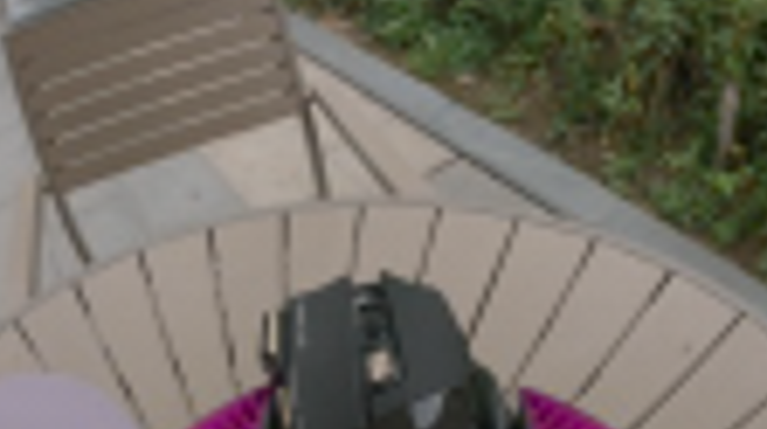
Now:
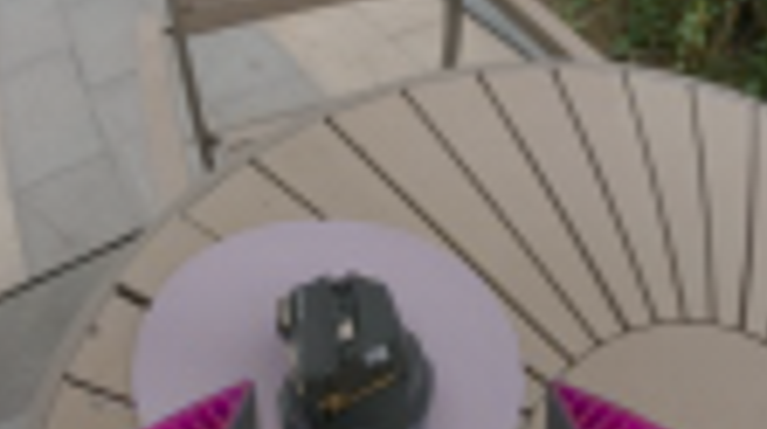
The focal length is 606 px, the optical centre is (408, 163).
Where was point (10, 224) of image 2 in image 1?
out of view
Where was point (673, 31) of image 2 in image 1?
[607, 100]
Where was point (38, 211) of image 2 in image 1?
hidden
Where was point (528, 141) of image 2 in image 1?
[235, 292]
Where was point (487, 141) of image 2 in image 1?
[197, 296]
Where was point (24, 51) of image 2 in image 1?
out of view
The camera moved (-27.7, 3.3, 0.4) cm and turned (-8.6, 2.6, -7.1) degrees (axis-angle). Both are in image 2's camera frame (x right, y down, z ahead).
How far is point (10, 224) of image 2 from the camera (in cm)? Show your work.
Match in image 1: out of view, so can't triangulate
Estimated depth ≈ 129.0 cm
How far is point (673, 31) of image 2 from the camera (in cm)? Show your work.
Match in image 1: (607, 100)
Lens distortion: too large to triangulate
Estimated depth ≈ 177.6 cm
